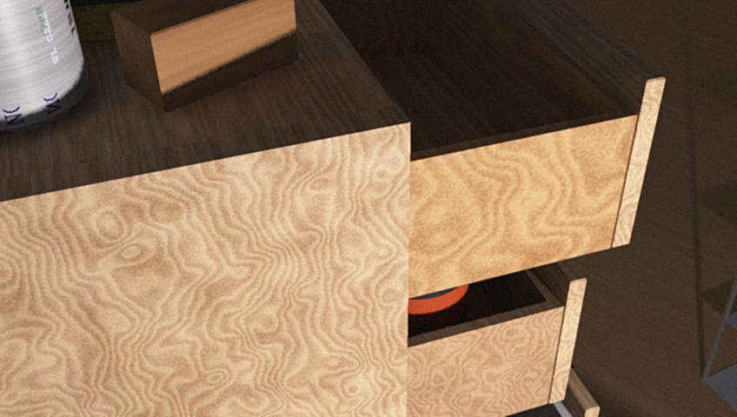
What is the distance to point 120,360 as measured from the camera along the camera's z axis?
407 mm

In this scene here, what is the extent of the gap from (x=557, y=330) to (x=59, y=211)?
34.1 cm

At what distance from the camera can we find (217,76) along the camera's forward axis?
0.403 m

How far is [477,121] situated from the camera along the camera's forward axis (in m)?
0.645

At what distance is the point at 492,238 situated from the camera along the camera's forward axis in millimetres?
485

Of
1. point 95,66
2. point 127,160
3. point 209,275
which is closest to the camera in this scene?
point 127,160

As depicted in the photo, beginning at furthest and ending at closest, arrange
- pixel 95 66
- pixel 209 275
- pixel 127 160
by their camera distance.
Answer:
pixel 95 66, pixel 209 275, pixel 127 160

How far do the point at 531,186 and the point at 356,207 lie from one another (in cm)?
12.2

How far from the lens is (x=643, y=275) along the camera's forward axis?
233.2 cm

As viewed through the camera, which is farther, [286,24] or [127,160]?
[286,24]

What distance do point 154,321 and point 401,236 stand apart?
12.9 centimetres

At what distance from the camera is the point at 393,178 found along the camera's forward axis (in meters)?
0.397

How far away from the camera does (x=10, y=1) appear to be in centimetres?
34.4

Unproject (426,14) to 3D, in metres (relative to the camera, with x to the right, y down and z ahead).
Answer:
(0.050, -0.170, 0.722)

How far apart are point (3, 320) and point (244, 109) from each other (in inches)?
5.72

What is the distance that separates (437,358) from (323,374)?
3.89 inches

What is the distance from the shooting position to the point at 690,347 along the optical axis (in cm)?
211.1

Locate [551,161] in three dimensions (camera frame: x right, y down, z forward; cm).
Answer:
(10.3, -2.7, 46.5)

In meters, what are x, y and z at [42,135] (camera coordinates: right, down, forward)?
(-0.150, -0.034, 0.380)

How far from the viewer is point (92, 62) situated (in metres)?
0.437

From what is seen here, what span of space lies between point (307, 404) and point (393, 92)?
0.991 ft

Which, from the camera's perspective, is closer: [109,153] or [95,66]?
[109,153]

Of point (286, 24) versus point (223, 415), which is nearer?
point (286, 24)
